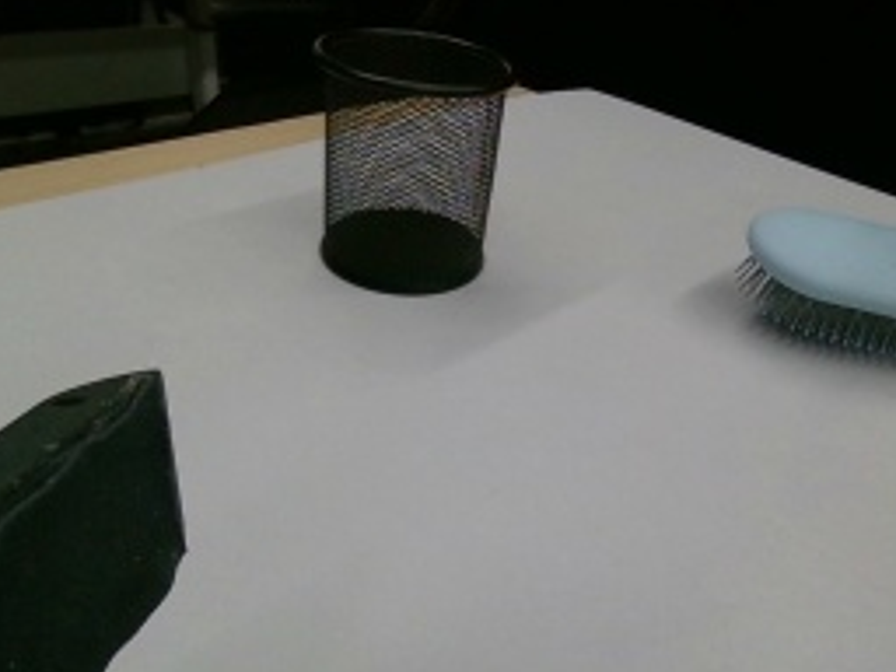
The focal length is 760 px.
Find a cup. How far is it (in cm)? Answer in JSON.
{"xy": [407, 215], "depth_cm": 33.7}
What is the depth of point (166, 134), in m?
2.06
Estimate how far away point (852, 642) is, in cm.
23.2
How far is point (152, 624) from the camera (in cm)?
20.5
